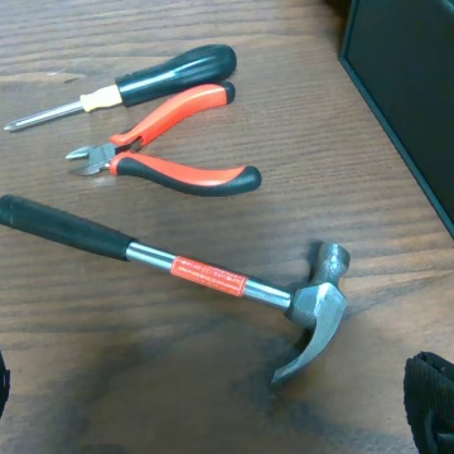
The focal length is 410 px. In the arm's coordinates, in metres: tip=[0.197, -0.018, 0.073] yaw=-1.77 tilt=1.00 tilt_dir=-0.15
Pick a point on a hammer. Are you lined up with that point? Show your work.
Hammer: pixel (312, 304)
Spot straight below the gripper: (220, 414)
Offset right in the picture ≈ 0.040 m
Offset up in the picture ≈ 0.041 m
Picture right, in the arm's axes = (cos(yaw), sin(yaw)) = (cos(-1.77), sin(-1.77)) = (-0.198, -0.980)
Picture up, in the arm's axes = (-sin(yaw), cos(yaw)) = (0.980, -0.198)
Move = offset right · picture right + offset up · picture up = 0.040 · (-0.198, -0.980) + 0.041 · (0.980, -0.198) = (0.032, -0.047) m
New position = tip + move = (0.197, -0.018) + (0.032, -0.047) = (0.229, -0.065) m
Length of the move = √(0.032² + (-0.047)²) = 0.057 m
Lined up (within 0.02 m)? 0.057 ≥ 0.02, so no
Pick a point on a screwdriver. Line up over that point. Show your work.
Screwdriver: pixel (199, 67)
Spot straight below the gripper: (220, 414)
Offset right in the picture ≈ -0.009 m
Offset up in the picture ≈ 0.193 m
Picture right, in the arm's axes = (cos(yaw), sin(yaw)) = (cos(-1.77), sin(-1.77)) = (-0.198, -0.980)
Picture up, in the arm's axes = (-sin(yaw), cos(yaw)) = (0.980, -0.198)
Move = offset right · picture right + offset up · picture up = -0.009 · (-0.198, -0.980) + 0.193 · (0.980, -0.198) = (0.191, -0.029) m
New position = tip + move = (0.197, -0.018) + (0.191, -0.029) = (0.388, -0.047) m
Length of the move = √(0.191² + (-0.029)²) = 0.193 m
Lined up before moving (within 0.02 m)? 0.193 ≥ 0.02, so no
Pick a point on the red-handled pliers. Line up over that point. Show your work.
Red-handled pliers: pixel (197, 182)
Spot straight below the gripper: (220, 414)
Offset right in the picture ≈ -0.010 m
Offset up in the picture ≈ 0.109 m
Picture right, in the arm's axes = (cos(yaw), sin(yaw)) = (cos(-1.77), sin(-1.77)) = (-0.198, -0.980)
Picture up, in the arm's axes = (-sin(yaw), cos(yaw)) = (0.980, -0.198)
Move = offset right · picture right + offset up · picture up = -0.010 · (-0.198, -0.980) + 0.109 · (0.980, -0.198) = (0.109, -0.012) m
New position = tip + move = (0.197, -0.018) + (0.109, -0.012) = (0.306, -0.030) m
Length of the move = √(0.109² + (-0.012)²) = 0.110 m
Lined up before moving (within 0.02 m)? 0.110 ≥ 0.02, so no
